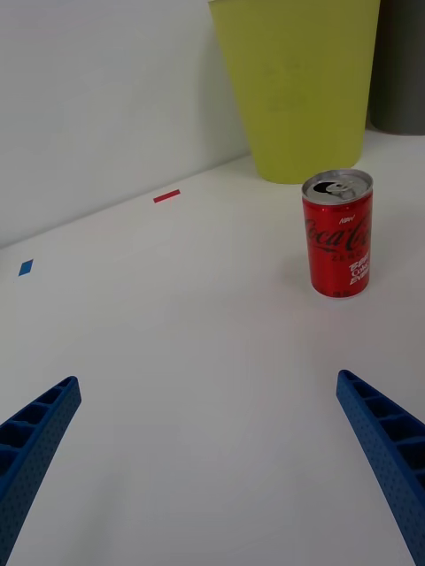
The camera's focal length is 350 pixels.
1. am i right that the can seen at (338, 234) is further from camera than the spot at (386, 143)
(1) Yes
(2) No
(2)
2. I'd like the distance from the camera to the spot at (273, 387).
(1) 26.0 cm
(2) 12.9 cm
(1)
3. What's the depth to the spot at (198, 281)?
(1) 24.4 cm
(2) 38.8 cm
(2)
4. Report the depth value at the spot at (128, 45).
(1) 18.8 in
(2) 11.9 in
(1)
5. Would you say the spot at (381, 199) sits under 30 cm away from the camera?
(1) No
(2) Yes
(1)
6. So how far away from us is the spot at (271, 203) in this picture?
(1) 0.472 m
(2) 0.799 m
(1)
